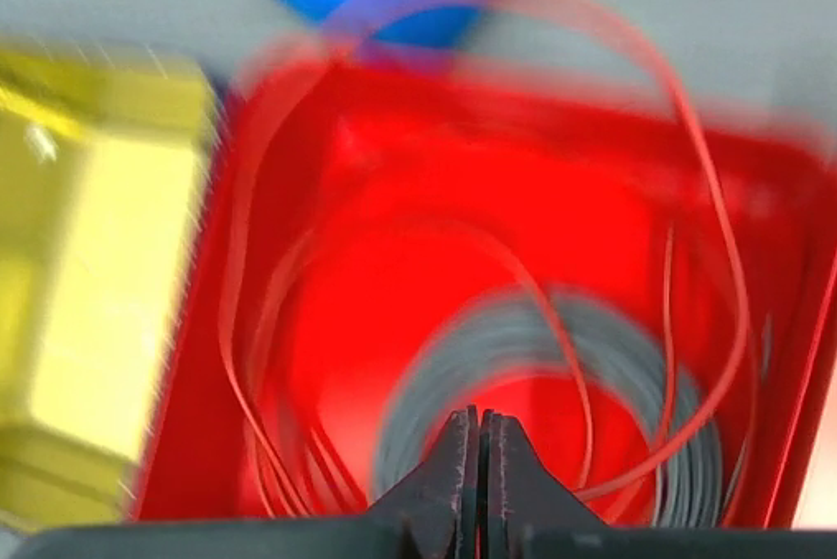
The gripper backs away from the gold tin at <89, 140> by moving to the right.
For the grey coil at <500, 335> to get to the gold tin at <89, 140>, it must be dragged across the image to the left.
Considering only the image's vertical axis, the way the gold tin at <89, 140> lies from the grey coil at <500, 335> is up.
